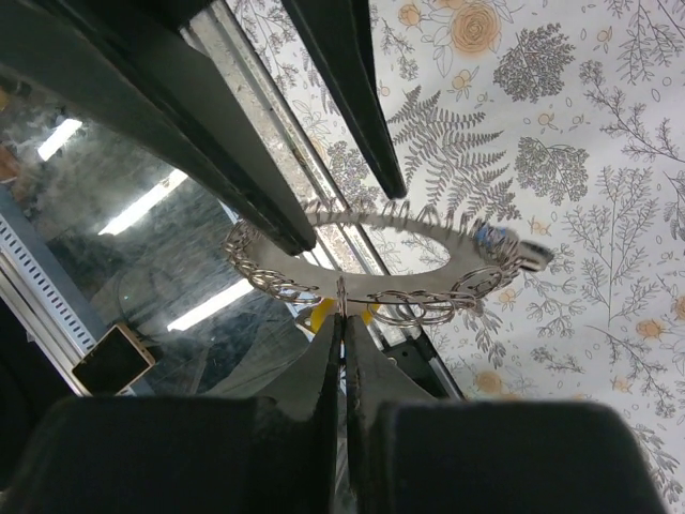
<question>Depth estimate for pixel [16, 273], please.</question>
<answer>It's 0.64 m away.</answer>
<question>Depth estimate for pixel [649, 117], please.</question>
<answer>It's 0.34 m away.</answer>
<question>Depth estimate for pixel [34, 193], please.</question>
<answer>It's 0.57 m away.</answer>
<question>Depth estimate for pixel [185, 358], please.</question>
<answer>It's 0.59 m away.</answer>
<question>Depth estimate for pixel [153, 316], please.</question>
<answer>It's 0.58 m away.</answer>
